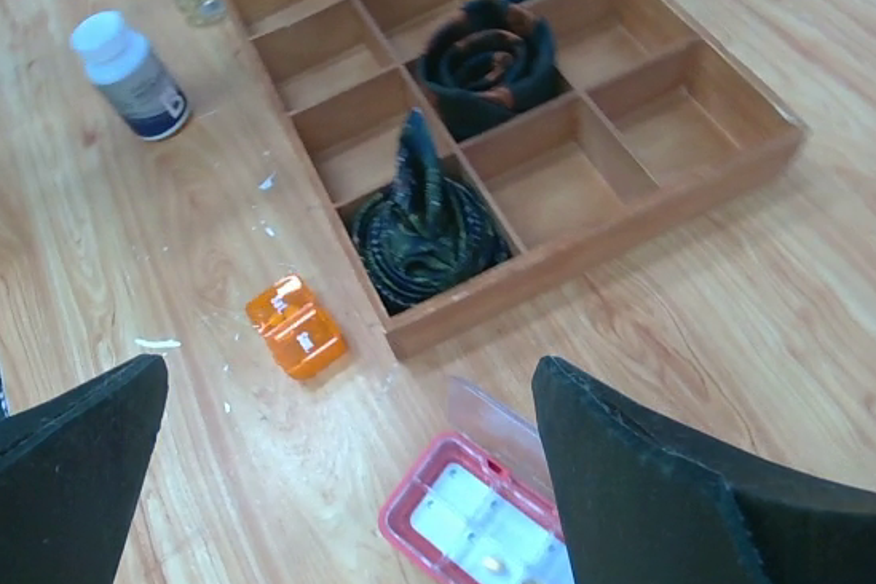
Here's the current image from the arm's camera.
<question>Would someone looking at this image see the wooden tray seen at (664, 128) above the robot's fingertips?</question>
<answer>Yes.</answer>
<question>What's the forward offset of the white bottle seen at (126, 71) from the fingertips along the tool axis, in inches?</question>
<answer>12.6 inches.</answer>
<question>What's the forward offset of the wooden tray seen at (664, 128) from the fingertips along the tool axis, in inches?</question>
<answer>10.3 inches.</answer>
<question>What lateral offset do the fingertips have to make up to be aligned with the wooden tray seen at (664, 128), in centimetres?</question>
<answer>19.6 centimetres right.</answer>
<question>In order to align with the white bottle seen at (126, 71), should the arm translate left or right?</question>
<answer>Left.</answer>
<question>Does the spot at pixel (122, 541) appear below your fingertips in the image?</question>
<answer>Yes.</answer>
